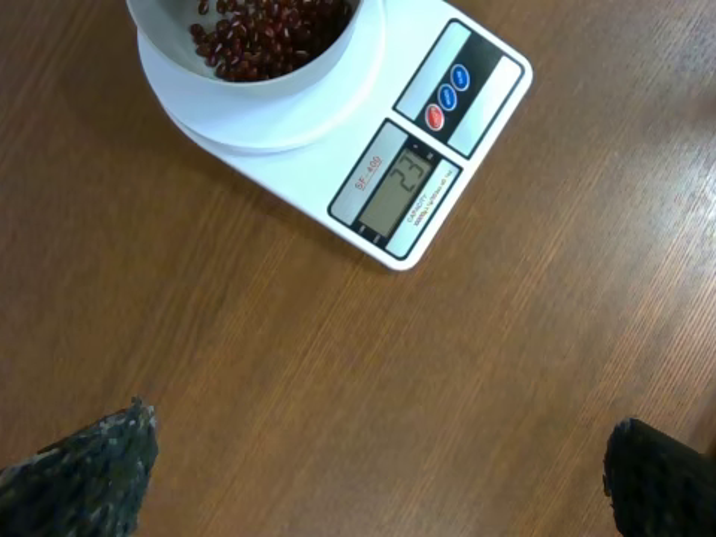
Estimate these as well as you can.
Seen from the camera, of the point at [318, 376] and the point at [100, 437] the further one is the point at [318, 376].
From the lens, the point at [78, 221] is about 32.6 cm away.
The estimated distance from the point at [466, 88] to the point at [78, 221] is 26.2 cm.
From where the picture was taken, the point at [470, 58] is about 28.9 cm away.
